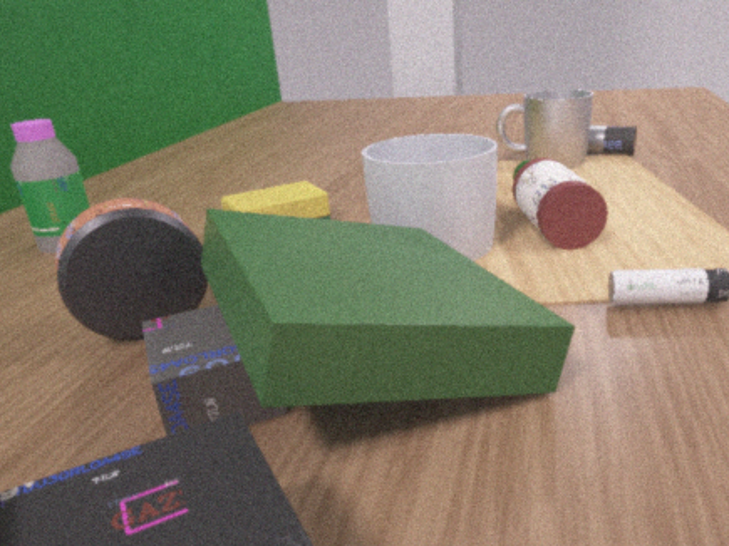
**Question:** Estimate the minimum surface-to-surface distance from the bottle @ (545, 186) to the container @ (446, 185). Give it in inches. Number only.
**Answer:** 1

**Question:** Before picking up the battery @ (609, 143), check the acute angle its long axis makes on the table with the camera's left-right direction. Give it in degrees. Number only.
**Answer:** 28

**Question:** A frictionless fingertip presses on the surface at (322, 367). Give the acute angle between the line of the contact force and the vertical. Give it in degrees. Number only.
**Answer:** 90

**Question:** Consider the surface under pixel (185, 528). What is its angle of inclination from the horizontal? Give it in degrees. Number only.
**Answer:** 0

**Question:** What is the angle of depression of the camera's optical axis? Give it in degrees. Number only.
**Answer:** 23

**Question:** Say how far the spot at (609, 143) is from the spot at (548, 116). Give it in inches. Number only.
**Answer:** 4

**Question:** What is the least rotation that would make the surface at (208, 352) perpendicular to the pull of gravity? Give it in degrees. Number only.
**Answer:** 0

